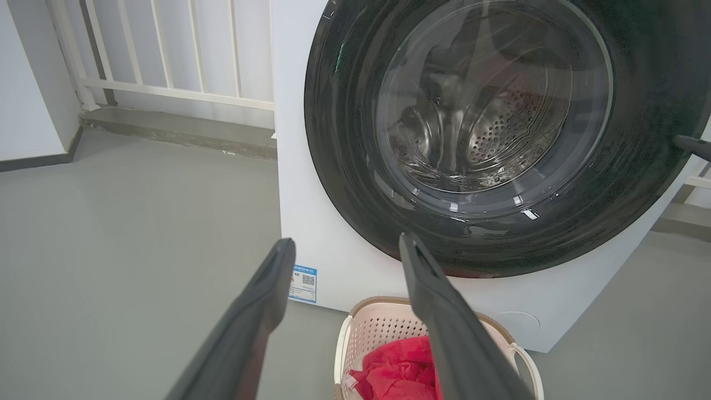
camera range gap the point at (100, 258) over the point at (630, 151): 30.9 cm
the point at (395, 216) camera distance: 40.0 cm
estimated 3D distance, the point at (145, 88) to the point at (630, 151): 164.4 cm
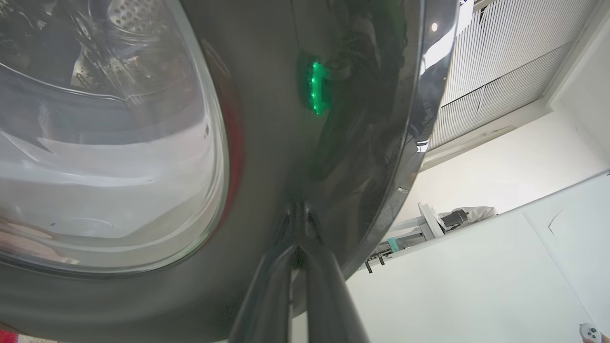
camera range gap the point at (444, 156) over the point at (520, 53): 72.4 cm
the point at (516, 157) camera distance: 187.6 cm
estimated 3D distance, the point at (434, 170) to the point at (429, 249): 117.9 cm
